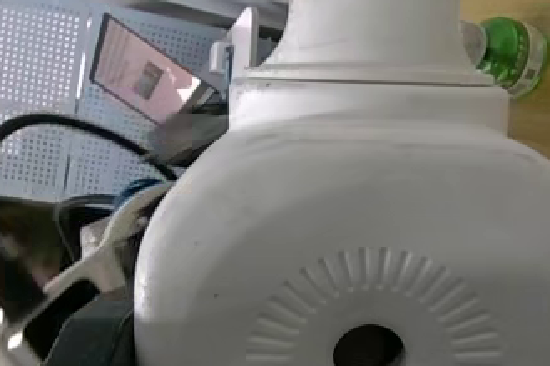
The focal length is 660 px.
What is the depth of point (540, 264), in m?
0.07
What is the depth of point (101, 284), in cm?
22.9
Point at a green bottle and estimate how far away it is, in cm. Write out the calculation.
Pixel: (509, 49)
Opposite edges: (478, 25), (540, 76)
Size in pixels = √((540 − 478)² + (76 − 25)²) = 80 px
True size ≈ 4.9 cm
Depth = focal length × true size / size in pixels = 660 × 4.9 / 80 = 40.4 cm
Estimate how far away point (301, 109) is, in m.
0.08
